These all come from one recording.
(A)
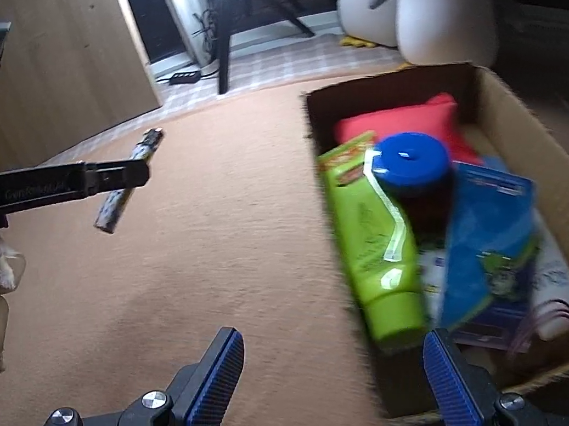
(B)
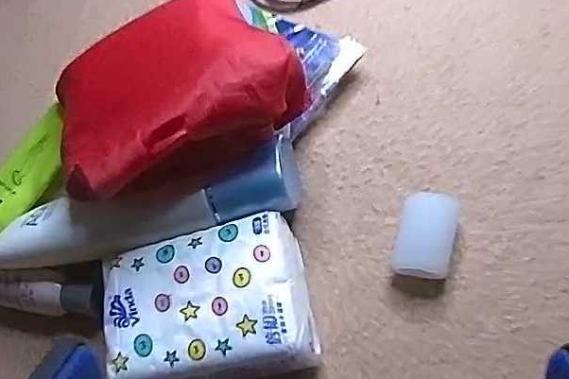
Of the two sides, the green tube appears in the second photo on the left.
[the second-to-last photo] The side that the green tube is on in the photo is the right.
